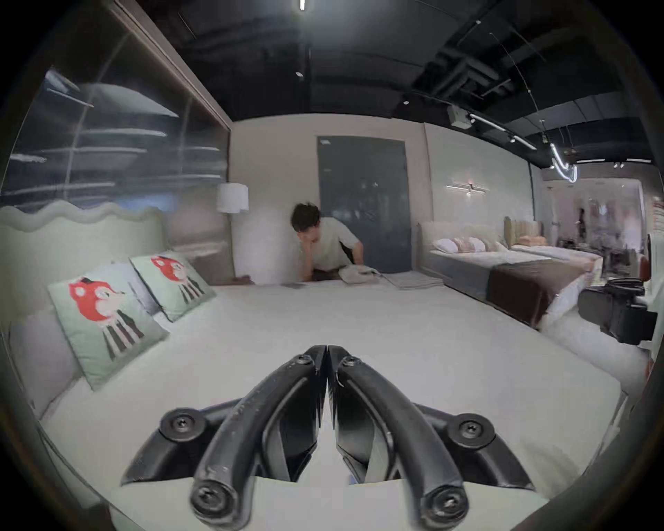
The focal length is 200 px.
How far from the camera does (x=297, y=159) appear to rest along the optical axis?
259.2cm

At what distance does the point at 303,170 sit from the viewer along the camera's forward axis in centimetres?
263.4

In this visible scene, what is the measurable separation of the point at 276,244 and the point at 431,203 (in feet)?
8.450

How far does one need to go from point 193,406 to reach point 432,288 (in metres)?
1.176

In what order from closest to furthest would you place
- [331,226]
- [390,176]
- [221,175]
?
[331,226] < [221,175] < [390,176]

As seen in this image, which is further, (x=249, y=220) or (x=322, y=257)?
(x=249, y=220)

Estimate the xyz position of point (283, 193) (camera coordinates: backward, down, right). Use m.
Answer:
(-2.649, -1.029, -0.701)

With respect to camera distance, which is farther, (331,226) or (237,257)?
(237,257)

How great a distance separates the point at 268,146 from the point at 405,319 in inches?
116.26

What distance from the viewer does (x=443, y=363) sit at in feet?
1.402

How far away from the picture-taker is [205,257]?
1.927 m

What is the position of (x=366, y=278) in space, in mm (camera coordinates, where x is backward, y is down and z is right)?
(-1190, 80, 204)

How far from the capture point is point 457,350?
1.545ft

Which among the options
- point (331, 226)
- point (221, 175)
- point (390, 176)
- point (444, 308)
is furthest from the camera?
point (390, 176)

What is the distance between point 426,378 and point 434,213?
3.147 m

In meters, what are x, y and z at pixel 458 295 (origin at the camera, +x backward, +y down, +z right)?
(-0.888, 0.161, 0.655)

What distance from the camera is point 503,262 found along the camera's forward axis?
155.1 cm

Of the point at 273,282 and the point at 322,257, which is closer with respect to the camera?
the point at 322,257

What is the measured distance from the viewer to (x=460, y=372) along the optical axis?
0.378m

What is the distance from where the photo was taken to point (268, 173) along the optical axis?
257.5 centimetres

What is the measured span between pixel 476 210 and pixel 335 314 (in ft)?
12.151

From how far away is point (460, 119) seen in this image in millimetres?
2506

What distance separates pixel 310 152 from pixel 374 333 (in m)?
2.774
